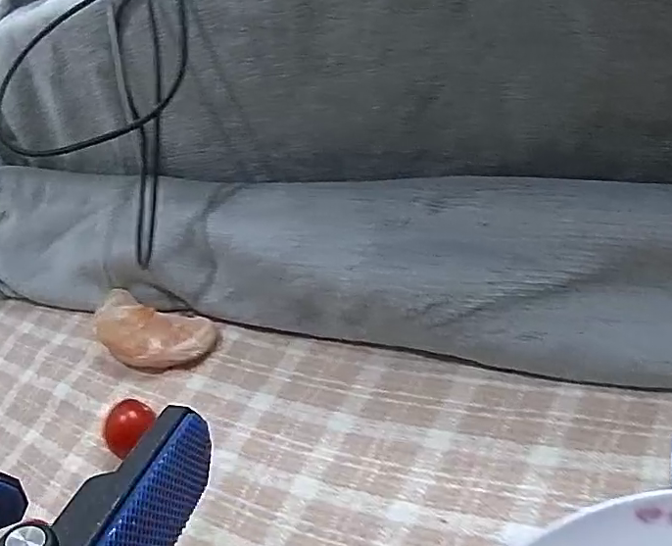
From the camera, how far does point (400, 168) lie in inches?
11.91

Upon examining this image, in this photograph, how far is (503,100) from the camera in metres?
0.247

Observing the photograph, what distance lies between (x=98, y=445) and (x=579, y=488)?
0.261 m

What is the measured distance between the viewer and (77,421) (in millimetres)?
345

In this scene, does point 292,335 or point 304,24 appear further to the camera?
point 292,335

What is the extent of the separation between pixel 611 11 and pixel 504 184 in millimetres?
95

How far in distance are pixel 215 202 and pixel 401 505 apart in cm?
19.5

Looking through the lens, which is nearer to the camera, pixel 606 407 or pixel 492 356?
pixel 606 407

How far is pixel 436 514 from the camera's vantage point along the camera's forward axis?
0.238m

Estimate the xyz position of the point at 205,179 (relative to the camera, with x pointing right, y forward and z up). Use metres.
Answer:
(-0.086, 0.384, 0.059)

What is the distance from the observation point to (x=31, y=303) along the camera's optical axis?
457 mm

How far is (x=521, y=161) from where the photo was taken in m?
0.265

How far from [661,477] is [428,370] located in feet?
0.411

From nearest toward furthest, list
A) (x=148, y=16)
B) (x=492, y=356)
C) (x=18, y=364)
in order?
(x=492, y=356) → (x=148, y=16) → (x=18, y=364)

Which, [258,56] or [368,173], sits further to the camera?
[368,173]

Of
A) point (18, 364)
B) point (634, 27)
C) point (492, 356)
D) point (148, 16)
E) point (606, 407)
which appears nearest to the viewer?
point (634, 27)

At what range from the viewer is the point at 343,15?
25.2cm

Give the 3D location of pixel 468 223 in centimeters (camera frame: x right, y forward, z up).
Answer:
(6.0, 26.9, 2.3)

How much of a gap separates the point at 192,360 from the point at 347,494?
5.44 inches

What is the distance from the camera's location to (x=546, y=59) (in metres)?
0.223

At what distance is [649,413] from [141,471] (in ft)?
0.729

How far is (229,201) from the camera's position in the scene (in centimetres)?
33.8

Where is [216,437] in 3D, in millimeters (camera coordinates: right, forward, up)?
(-64, 305, -86)
